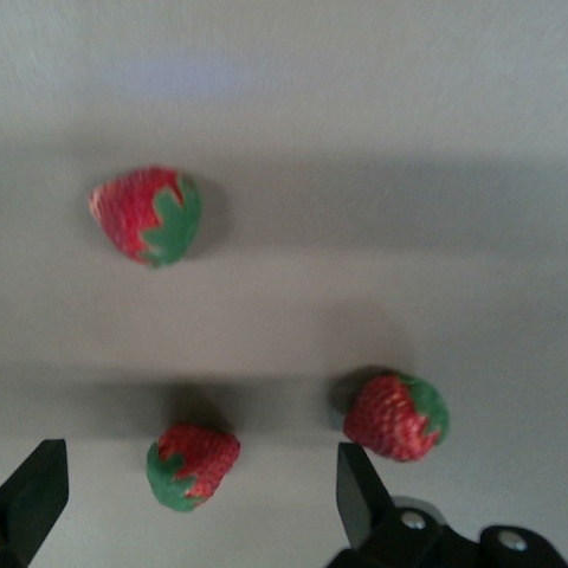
How far away from the fingertips is the strawberry near (191, 458)?
=> 0.010 meters.
